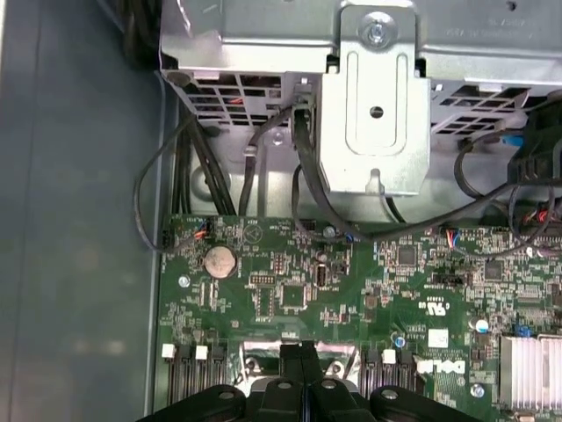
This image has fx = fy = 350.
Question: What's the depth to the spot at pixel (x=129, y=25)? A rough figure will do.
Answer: approx. 15 cm

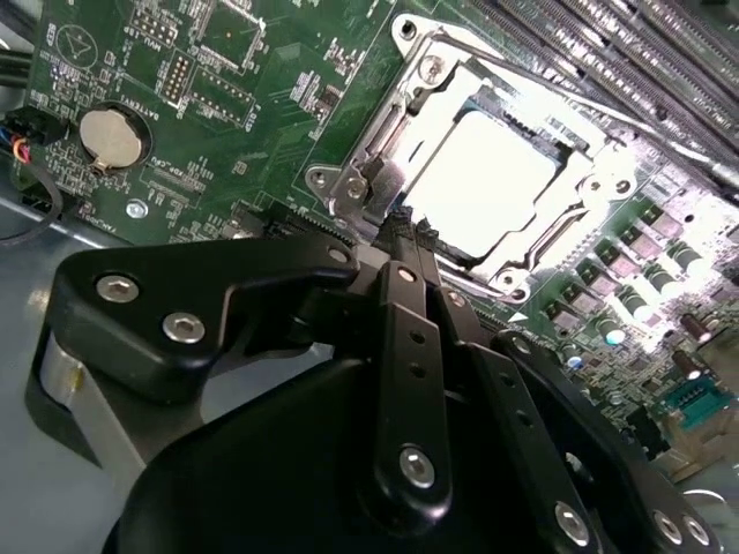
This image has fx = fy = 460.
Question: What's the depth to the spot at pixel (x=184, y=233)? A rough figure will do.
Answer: approx. 18 cm

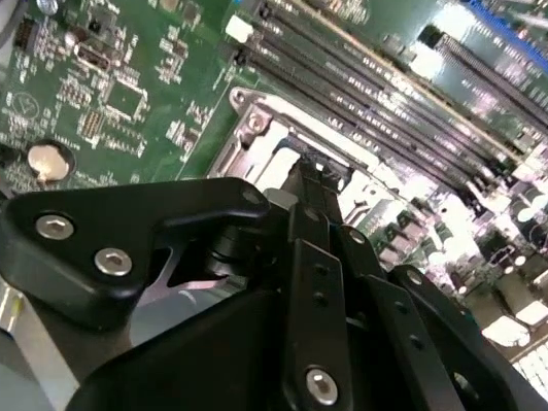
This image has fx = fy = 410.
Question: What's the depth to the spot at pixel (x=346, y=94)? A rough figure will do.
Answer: approx. 19 cm

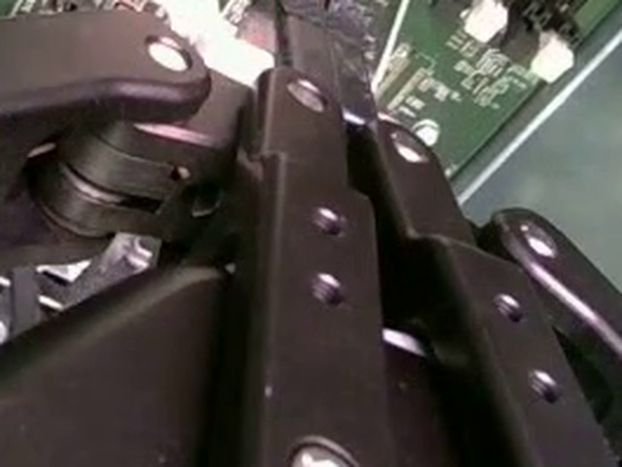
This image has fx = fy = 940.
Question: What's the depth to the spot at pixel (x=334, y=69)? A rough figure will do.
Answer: approx. 14 cm

